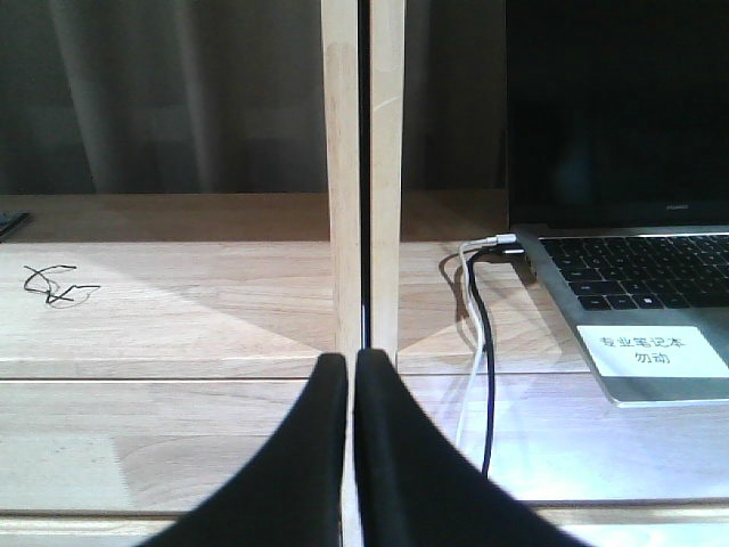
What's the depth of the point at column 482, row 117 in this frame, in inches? 27.0 inches
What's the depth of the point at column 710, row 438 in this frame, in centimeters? 41.7 centimeters
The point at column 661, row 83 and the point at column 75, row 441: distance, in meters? 0.572 meters
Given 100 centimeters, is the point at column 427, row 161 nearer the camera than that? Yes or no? yes
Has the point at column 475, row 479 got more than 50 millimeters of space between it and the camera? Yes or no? yes
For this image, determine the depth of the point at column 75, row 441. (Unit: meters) 0.421 meters
